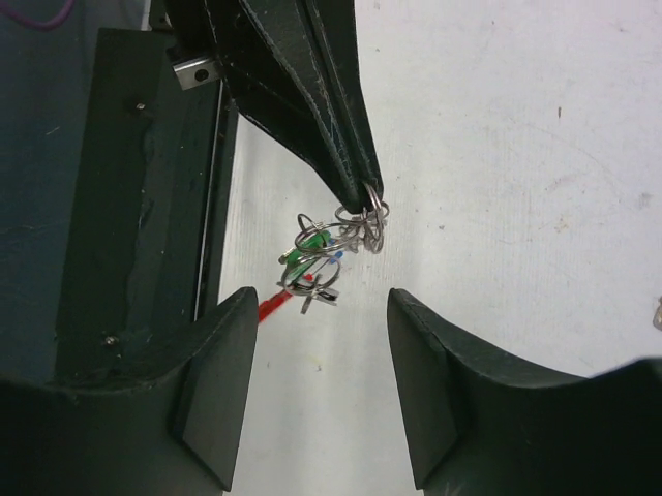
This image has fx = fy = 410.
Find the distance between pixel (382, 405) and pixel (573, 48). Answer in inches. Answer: 17.3in
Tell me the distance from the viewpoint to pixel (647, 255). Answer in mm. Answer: 424mm
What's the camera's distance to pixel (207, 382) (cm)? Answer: 8.7cm
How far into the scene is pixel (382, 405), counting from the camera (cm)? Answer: 40.1cm
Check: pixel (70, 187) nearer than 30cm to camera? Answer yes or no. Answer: no
